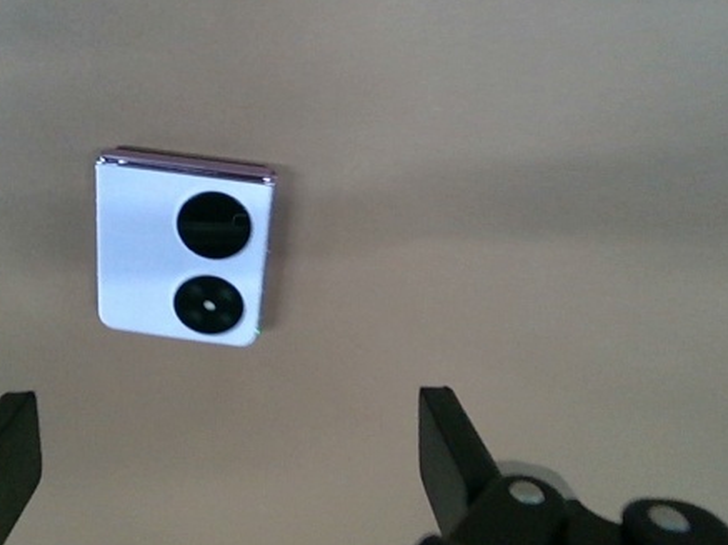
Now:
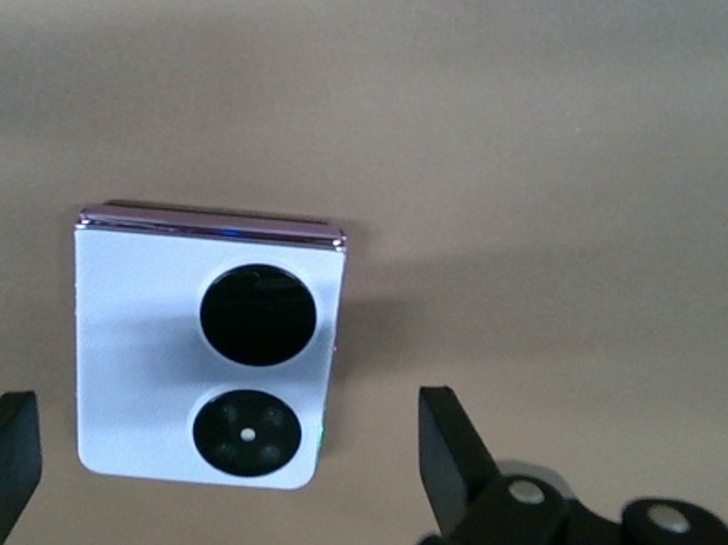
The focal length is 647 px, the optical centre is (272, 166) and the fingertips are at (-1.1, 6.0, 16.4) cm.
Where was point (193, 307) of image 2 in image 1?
[172, 218]
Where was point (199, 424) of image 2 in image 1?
[177, 296]
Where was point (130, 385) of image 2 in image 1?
[132, 268]
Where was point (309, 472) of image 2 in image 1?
[252, 334]
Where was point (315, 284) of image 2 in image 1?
[251, 206]
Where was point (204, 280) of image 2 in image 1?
[179, 201]
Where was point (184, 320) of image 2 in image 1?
[166, 227]
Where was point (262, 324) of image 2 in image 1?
[217, 232]
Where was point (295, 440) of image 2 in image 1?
[240, 311]
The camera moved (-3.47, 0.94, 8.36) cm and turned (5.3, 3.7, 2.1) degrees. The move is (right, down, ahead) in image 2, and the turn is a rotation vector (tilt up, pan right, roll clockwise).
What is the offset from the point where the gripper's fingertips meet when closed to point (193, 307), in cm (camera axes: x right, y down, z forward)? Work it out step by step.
Match in image 1: (172, 218)
Lens distortion: small
Without the rotation = (172, 218) rotated by (-5.3, -3.7, -2.1) degrees = (130, 284)
Shift in x = 130 − 193 = -63 px
Pixels from centre = 130 − 272 = -142 px
Depth = (focal length × move right − pixels from centre × move ahead) ÷ shift = (647 × (-3.47) − (-142) × 8.36) ÷ (-63) = (-2245.09 − (-1187.12)) ÷ (-63) = -1057.97 ÷ (-63) = 16.8 cm
Right of the camera = (x − centre x) × depth ÷ focal length = (193 − 272) × 16.8 ÷ 647 = -2.1 cm
Down from the camera = (y − centre y) × depth ÷ focal length = (307 − 166) × 16.8 ÷ 647 = 3.7 cm
Offset = (right, down, depth) − fingertips = (-2.1, 3.7, 16.8) − (-1.1, 6.0, 16.4) = (-1.0, -2.3, 0.4) cm
Is that point where the fingertips would close? no
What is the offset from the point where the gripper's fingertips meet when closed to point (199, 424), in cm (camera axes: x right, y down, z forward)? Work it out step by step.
Match in image 1: (177, 296)
Lens distortion: small
Without the rotation = (177, 296) rotated by (-5.3, -3.7, -2.1) degrees = (137, 366)
Shift in x = 137 − 199 = -62 px
Pixels from centre = 137 − 272 = -135 px
Depth = (focal length × move right − pixels from centre × move ahead) ÷ shift = (647 × (-3.47) − (-135) × 8.36) ÷ (-62) = (-2245.09 − (-1128.6)) ÷ (-62) = -1116.49 ÷ (-62) = 18.0 cm
Right of the camera = (x − centre x) × depth ÷ focal length = (199 − 272) × 18.0 ÷ 647 = -2.0 cm
Down from the camera = (y − centre y) × depth ÷ focal length = (424 − 166) × 18.0 ÷ 647 = 7.2 cm
Offset = (right, down, depth) − fingertips = (-2.0, 7.2, 18.0) − (-1.1, 6.0, 16.4) = (-0.9, 1.2, 1.6) cm
Is that point where the fingertips would close? no
